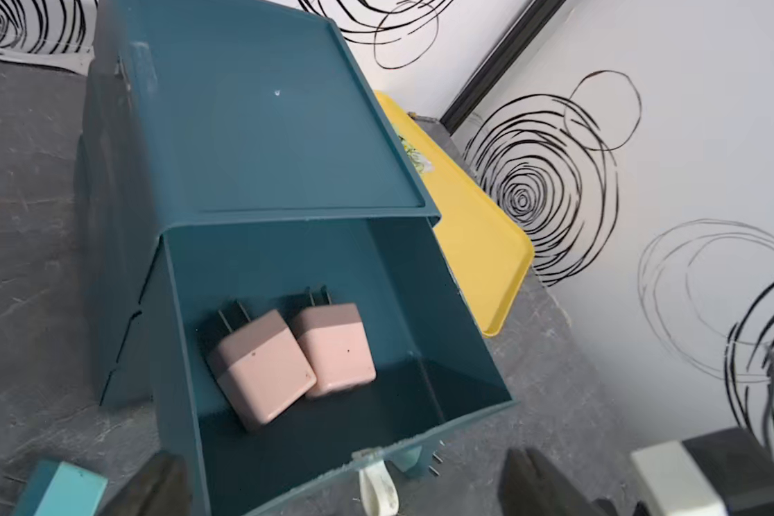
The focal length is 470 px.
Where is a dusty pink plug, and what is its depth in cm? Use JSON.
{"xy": [259, 363], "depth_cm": 24.2}
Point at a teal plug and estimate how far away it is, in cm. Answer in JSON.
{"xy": [64, 490], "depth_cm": 29.5}
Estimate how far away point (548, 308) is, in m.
0.720
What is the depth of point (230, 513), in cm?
17.3
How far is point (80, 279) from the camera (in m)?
0.402
